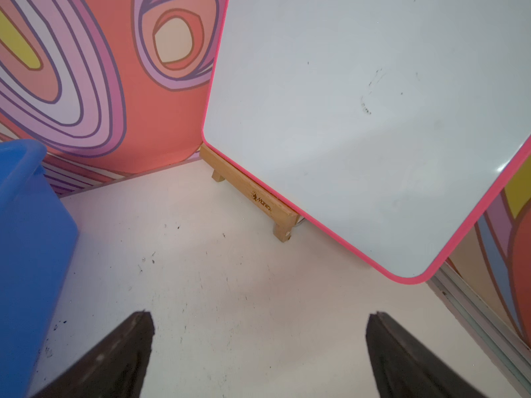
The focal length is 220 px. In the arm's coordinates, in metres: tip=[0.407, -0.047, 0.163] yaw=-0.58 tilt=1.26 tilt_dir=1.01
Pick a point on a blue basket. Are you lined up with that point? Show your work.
Blue basket: pixel (16, 230)
Spot straight below the gripper: (275, 387)
Gap right in the image ≈ -0.246 m
Gap up in the image ≈ 0.100 m
Image right, in the arm's axes = (cos(yaw), sin(yaw)) = (cos(-0.58), sin(-0.58)) = (0.836, -0.548)
Image up, in the arm's axes = (-sin(yaw), cos(yaw)) = (0.548, 0.836)
Move = gap right · image right + gap up · image up = -0.246 · (0.836, -0.548) + 0.100 · (0.548, 0.836) = (-0.151, 0.218) m
New position = tip + move = (0.407, -0.047) + (-0.151, 0.218) = (0.256, 0.171) m
Distance to move = √((-0.151)² + 0.218²) = 0.265 m
Lined up (within 0.02 m)? 0.265 ≥ 0.02, so no
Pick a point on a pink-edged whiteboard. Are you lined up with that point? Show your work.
Pink-edged whiteboard: pixel (384, 108)
Spot straight below the gripper: (275, 387)
Gap right in the image ≈ 0.105 m
Gap up in the image ≈ 0.159 m
Image right, in the arm's axes = (cos(yaw), sin(yaw)) = (cos(-0.58), sin(-0.58)) = (0.836, -0.548)
Image up, in the arm's axes = (-sin(yaw), cos(yaw)) = (0.548, 0.836)
Move = gap right · image right + gap up · image up = 0.105 · (0.836, -0.548) + 0.159 · (0.548, 0.836) = (0.175, 0.075) m
New position = tip + move = (0.407, -0.047) + (0.175, 0.075) = (0.582, 0.028) m
Distance to move = √(0.175² + 0.075²) = 0.190 m
Lined up (within 0.02 m)? 0.190 ≥ 0.02, so no
